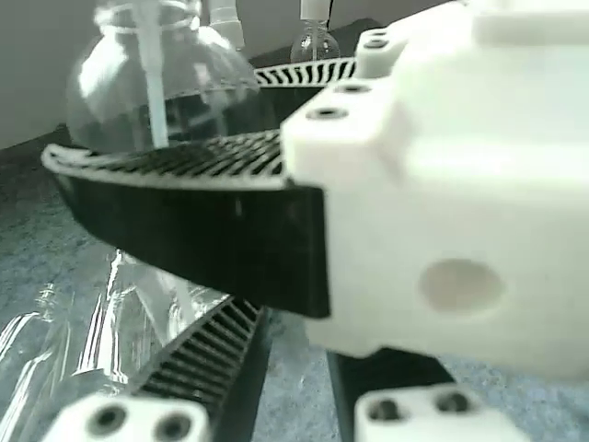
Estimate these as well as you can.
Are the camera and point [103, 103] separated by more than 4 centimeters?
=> Yes.
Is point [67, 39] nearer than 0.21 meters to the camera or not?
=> No.
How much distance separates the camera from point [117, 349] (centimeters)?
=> About 23.5 centimeters.
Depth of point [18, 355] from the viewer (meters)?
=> Estimated at 0.233 meters.
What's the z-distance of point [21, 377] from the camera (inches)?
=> It's about 8.7 inches away.
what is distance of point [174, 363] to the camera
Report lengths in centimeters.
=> Looks like 9.2 centimeters.
